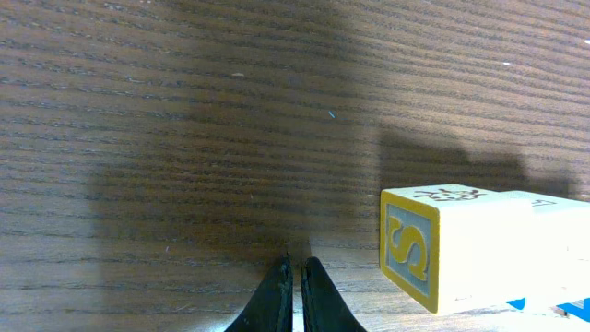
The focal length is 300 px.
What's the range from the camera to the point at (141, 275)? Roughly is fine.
86mm.
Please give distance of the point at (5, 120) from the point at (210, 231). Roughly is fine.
59mm.
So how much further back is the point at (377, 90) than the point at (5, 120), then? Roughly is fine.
26mm.
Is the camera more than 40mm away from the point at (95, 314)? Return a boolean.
True
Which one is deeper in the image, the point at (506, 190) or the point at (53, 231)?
The point at (506, 190).
